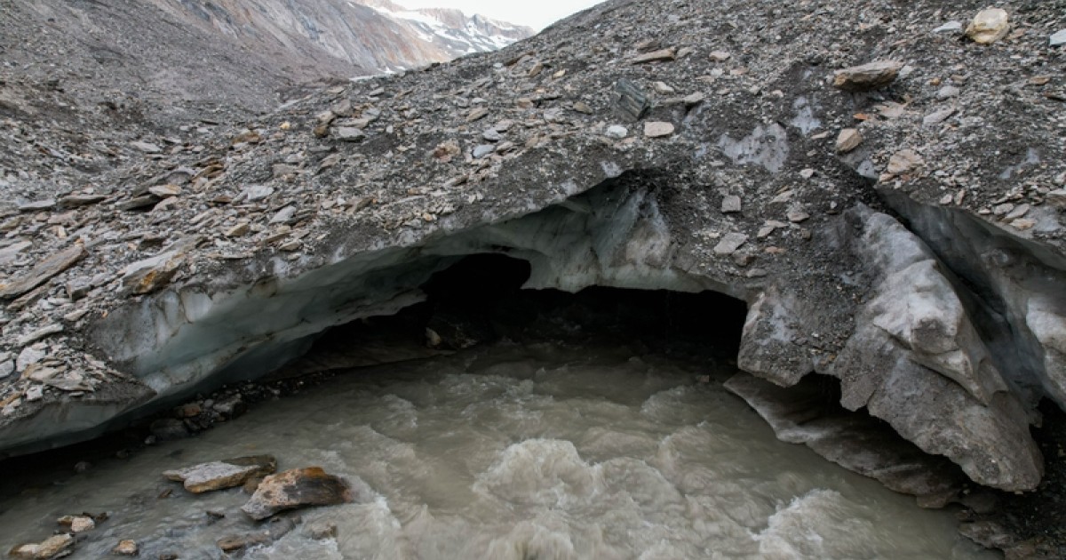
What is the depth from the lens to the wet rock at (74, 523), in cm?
392.8
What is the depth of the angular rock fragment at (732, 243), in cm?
486.7
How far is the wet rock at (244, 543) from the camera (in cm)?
375.8
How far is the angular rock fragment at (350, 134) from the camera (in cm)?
599.6
